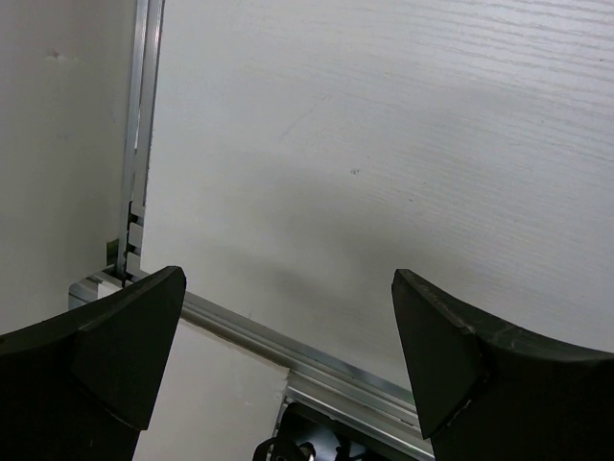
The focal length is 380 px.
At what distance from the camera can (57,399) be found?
7.5 cm

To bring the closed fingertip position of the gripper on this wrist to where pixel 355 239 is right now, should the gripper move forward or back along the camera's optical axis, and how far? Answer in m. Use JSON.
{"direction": "forward", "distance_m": 0.093}

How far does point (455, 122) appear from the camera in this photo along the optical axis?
0.668ft

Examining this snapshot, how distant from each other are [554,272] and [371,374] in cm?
13.2

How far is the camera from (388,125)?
0.216 metres

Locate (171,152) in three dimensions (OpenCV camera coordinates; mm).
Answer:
(-94, -60, 276)

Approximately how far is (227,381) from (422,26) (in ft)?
0.933

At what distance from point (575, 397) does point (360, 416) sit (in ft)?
0.830

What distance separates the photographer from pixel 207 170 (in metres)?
0.269

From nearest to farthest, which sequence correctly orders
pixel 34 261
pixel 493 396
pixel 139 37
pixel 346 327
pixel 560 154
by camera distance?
pixel 493 396 → pixel 560 154 → pixel 346 327 → pixel 139 37 → pixel 34 261

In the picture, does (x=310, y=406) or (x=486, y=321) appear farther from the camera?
(x=310, y=406)

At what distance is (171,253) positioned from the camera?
0.991ft

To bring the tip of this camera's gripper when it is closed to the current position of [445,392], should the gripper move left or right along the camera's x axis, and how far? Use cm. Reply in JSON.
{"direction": "right", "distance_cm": 4.2}

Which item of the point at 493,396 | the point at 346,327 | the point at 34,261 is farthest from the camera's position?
the point at 34,261

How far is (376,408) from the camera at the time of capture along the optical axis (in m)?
0.275

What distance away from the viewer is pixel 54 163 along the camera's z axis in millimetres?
287

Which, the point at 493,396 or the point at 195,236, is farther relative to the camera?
the point at 195,236

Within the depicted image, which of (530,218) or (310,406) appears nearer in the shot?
(530,218)

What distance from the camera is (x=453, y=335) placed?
0.293 ft

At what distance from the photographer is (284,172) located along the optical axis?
9.75 inches

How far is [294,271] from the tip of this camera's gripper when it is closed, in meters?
0.116

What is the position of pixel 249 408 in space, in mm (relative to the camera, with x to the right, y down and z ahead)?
(-41, 143, 308)

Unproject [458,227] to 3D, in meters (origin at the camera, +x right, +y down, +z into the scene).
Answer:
(0.092, -0.004, 0.218)

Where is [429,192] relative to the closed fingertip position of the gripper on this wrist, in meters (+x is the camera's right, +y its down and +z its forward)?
(0.081, -0.041, 0.069)

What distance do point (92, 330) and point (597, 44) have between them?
0.234m

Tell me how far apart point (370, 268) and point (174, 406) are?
231mm

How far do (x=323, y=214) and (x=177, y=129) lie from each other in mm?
123
